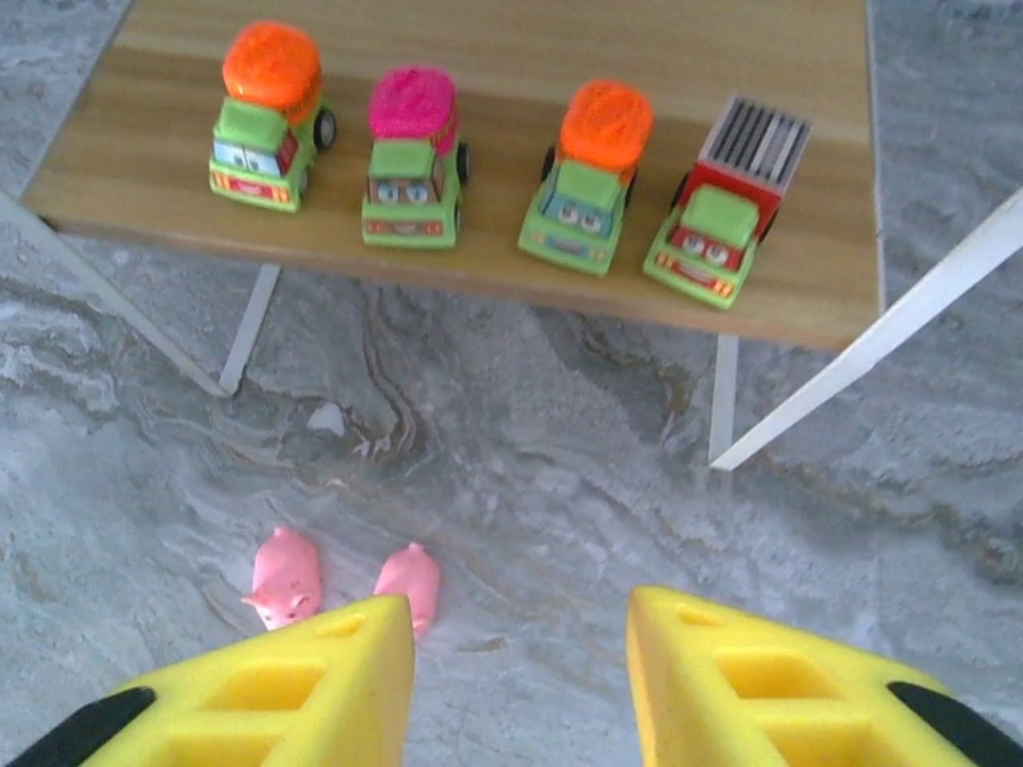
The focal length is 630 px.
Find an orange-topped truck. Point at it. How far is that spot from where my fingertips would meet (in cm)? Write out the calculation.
Where the fingertips would meet: at (520, 620), depth ≈ 9.3 cm
Orange-topped truck: at (587, 176), depth ≈ 17.9 cm
Forward = object depth − fingertip depth = 17.9 − 9.3 = 8.6 cm
Right of the fingertips ≈ 2.0 cm
Down from the fingertips ≈ -9.5 cm
Total distance = √(forward² + right² + down²) = √(8.6² + 2.0² + (-9.5)²) = 13.0 cm
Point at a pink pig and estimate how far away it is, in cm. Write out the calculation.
Location: (285, 595)
Edge pixels: (254, 571), (322, 593)
Size in pixels = √((322 − 254)² + (593 − 571)²) = 71 px
Actual size ≈ 3.4 cm
Distance from the camera = focal length × actual size / size in pixels = 630 × 3.4 / 71 = 30.2 cm
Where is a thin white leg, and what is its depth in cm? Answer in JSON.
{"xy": [993, 243], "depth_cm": 14.0}
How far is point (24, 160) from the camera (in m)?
0.420
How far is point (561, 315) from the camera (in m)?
0.377
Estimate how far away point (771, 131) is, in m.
0.176
